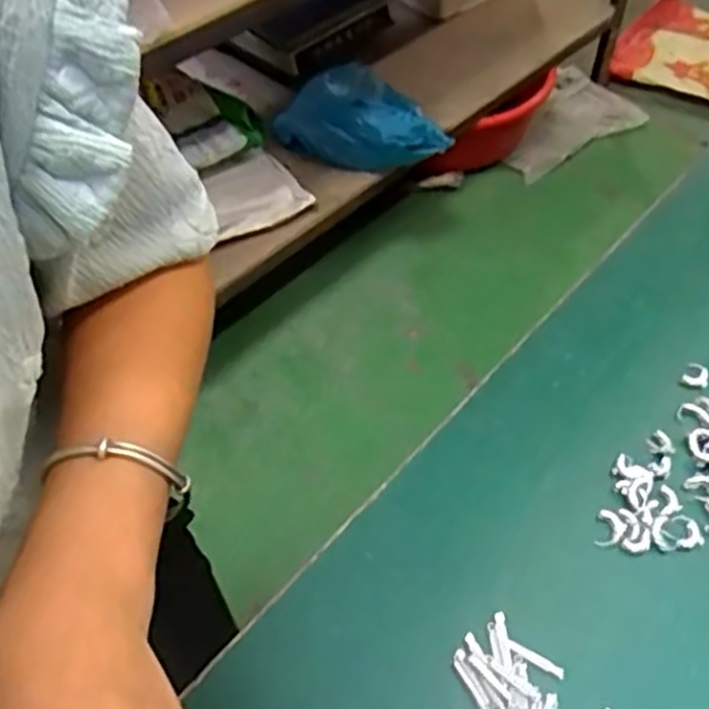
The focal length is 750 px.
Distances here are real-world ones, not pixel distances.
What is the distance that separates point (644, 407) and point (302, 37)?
3.941ft

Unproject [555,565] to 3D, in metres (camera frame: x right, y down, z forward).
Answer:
(0.083, 0.087, 0.311)

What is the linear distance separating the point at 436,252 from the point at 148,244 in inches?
44.59

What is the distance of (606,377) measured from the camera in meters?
0.368

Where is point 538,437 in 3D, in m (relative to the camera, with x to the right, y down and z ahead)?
(0.085, 0.038, 0.349)

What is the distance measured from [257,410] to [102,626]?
95.7 centimetres

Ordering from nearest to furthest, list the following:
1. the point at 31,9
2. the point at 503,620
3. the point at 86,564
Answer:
the point at 31,9 → the point at 86,564 → the point at 503,620

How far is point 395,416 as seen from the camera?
1122 mm

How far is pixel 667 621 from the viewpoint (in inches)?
11.65

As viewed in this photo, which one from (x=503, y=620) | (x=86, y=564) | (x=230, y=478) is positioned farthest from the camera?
(x=230, y=478)

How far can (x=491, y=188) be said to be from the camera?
1542 mm

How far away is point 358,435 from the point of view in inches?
43.14

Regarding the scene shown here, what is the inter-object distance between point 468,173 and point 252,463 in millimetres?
785

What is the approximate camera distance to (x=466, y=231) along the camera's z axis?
1.500m

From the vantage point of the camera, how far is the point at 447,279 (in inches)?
55.56

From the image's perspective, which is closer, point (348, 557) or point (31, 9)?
point (31, 9)

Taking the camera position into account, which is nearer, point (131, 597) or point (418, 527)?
point (131, 597)

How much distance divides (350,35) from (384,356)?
686 millimetres

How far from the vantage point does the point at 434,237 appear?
1472 millimetres

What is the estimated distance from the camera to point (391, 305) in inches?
53.00

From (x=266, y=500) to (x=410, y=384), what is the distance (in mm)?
290

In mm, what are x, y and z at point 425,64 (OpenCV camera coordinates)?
(142, -576, 1496)

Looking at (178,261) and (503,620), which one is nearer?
(503,620)
